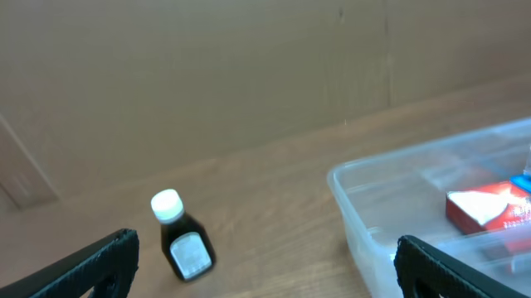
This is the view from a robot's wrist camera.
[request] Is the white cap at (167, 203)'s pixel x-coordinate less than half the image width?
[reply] Yes.
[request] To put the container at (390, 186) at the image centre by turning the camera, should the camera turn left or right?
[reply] Right.
